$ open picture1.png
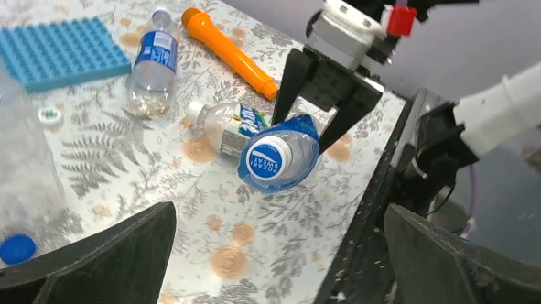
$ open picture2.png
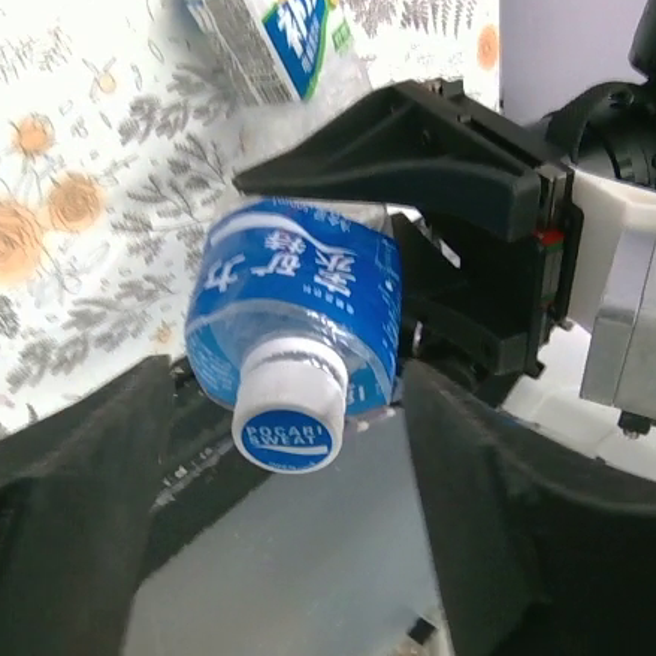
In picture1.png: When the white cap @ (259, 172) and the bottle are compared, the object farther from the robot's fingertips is the bottle.
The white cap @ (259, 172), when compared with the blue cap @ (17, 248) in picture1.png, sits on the right.
